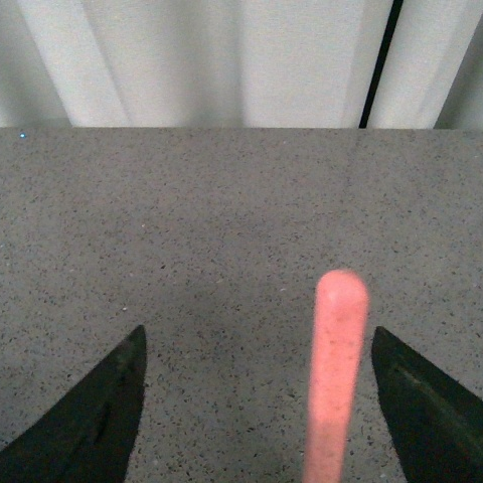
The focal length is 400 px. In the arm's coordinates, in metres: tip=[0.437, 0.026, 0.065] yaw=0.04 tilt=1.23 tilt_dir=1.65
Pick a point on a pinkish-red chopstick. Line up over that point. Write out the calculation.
Pinkish-red chopstick: pixel (335, 376)
Spot straight below the gripper: (259, 472)
Gap right in the image ~ 0.014 m
Gap up in the image ~ -0.024 m (measured parallel to the ground, though from here the point appears above the landing spot)
Image right, in the arm's axes = (cos(yaw), sin(yaw)) = (cos(0.04), sin(0.04)) = (0.999, 0.040)
Image up, in the arm's axes = (-sin(yaw), cos(yaw)) = (-0.040, 0.999)
Move = gap right * image right + gap up * image up = 0.014 * (0.999, 0.040) + (-0.024) * (-0.040, 0.999) = (0.015, -0.023) m
New position = tip + move = (0.437, 0.026) + (0.015, -0.023) = (0.452, 0.003) m
Distance to move = sqrt(0.015**2 + (-0.023)**2) = 0.027 m
Already lined up (within 0.02 m)? 0.027 >= 0.02, so no
